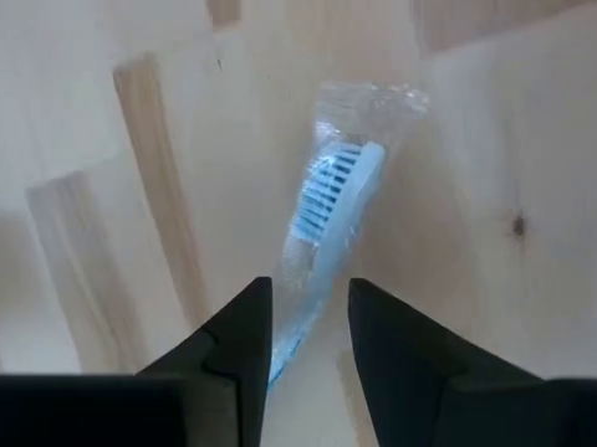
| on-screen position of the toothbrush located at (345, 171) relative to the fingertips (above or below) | Above |
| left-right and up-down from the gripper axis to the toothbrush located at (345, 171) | Right by 0.8 centimetres / up by 3.1 centimetres |
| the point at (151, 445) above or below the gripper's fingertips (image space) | Below |
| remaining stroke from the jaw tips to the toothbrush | 0.8 centimetres |
